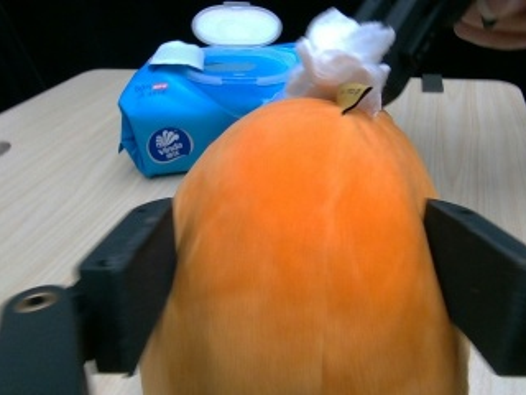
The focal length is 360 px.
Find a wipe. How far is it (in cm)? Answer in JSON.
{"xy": [342, 46], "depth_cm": 11.9}
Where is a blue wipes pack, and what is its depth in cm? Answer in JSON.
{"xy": [198, 88], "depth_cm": 27.5}
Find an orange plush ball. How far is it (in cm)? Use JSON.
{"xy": [306, 313], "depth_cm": 7.3}
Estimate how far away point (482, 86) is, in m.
0.38
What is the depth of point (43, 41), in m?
1.25
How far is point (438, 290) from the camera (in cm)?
8.5
